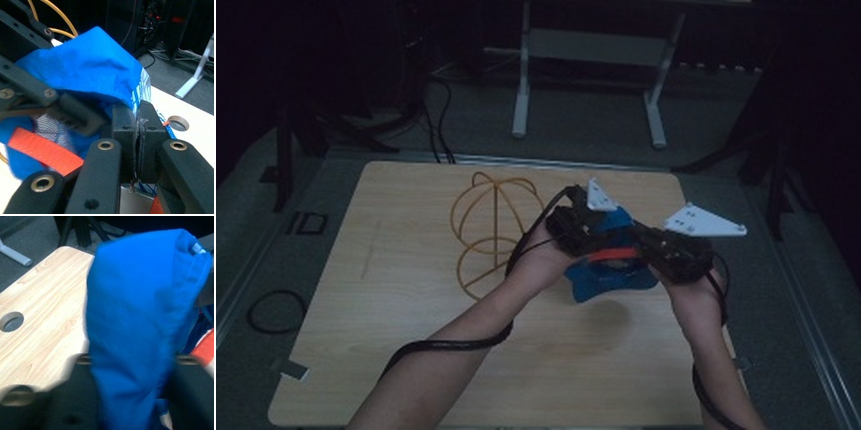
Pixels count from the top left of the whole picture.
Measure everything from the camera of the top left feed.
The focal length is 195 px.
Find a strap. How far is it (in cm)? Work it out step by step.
Position in the image: (43, 151)
Opposite edges: (40, 162), (51, 142)
Size in pixels = sqrt((51 - 40)^2 + (162 - 142)^2) = 23 px
Actual size ≈ 1.4 cm
Depth = focal length * actual size / size in pixels = 195 * 1.4 / 23 = 11.9 cm
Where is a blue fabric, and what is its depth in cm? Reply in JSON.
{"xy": [92, 70], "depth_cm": 10.3}
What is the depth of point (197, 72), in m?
1.661
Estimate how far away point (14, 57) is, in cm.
12.4
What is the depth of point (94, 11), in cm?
153.5
